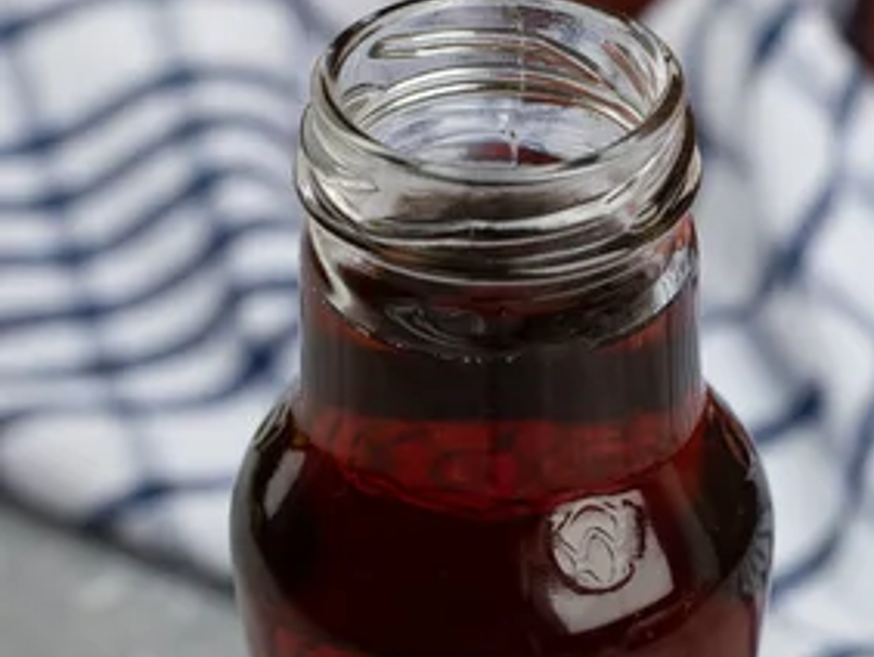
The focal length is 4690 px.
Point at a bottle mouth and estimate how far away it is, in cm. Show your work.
Position in the image: (497, 137)
Edge pixels: (302, 134), (695, 141)
Apparent size = √((695 - 302)² + (141 - 134)²) = 393 px
Physical size ≈ 4.3 cm
Distance = focal length · physical size / apparent size = 4690 · 4.3 / 393 = 51.3 cm
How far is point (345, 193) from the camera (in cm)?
50.6
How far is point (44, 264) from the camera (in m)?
0.721
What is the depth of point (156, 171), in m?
0.732
